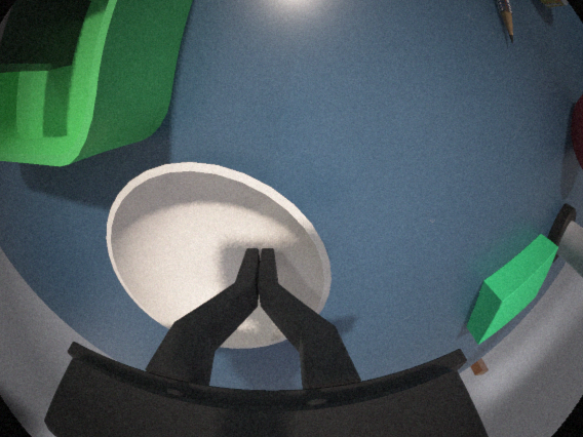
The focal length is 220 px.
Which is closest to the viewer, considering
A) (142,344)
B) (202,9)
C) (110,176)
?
(202,9)

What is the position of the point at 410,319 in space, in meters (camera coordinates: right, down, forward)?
(0.105, 0.091, 0.156)

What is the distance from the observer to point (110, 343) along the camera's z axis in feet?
0.594

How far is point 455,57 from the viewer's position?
2.67 inches

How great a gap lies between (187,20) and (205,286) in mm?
145

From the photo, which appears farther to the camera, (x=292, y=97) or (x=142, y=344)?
(x=142, y=344)

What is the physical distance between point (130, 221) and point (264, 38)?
10.2 cm

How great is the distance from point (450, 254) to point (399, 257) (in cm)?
4.7

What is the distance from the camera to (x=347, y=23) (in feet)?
0.211

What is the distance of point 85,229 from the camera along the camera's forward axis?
105 mm

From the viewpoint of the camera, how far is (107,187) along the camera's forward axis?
93 mm

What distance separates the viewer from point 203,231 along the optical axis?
0.103 m

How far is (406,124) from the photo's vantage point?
0.086 m

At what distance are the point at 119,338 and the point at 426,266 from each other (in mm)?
320

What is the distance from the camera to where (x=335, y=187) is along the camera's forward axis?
0.100 m

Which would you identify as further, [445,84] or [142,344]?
[142,344]

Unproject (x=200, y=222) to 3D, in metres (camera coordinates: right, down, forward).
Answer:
(-0.045, 0.002, 0.101)
